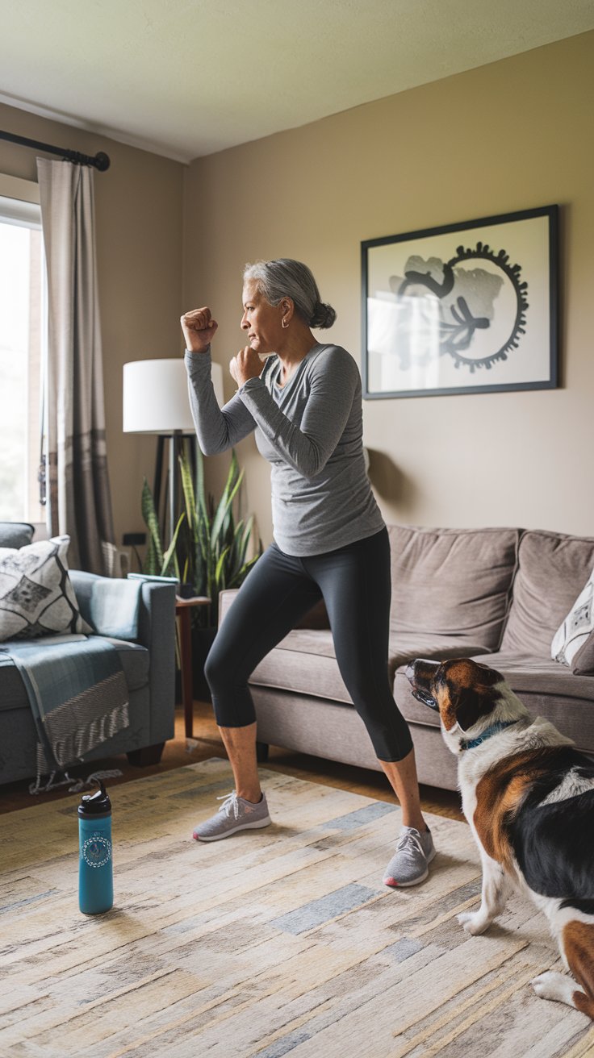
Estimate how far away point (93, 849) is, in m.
2.031
